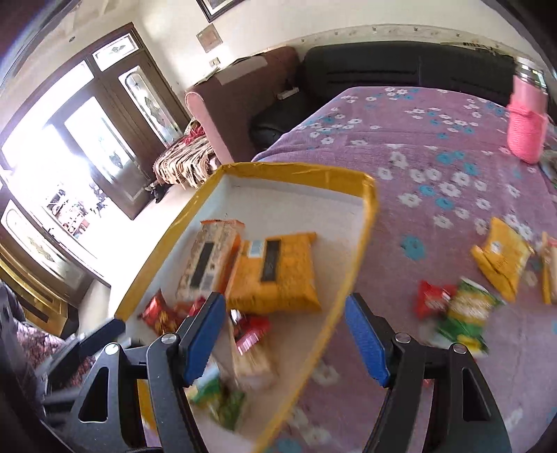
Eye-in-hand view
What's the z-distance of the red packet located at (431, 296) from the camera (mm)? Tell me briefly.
Looks like 140 mm.
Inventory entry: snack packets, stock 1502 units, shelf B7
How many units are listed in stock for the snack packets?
1502 units
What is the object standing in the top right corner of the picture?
A pink bottle
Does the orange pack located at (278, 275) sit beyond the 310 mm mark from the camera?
no
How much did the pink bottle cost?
The photo doesn't show what the bottle cost.
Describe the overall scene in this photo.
A black gripper reaches over a table with a floral cloth, where an open box holds several colourful packets. More small packets lie loose on the table, and a pink bottle stands farther back. Behind the table are a dark sofa and a door with glass panels.
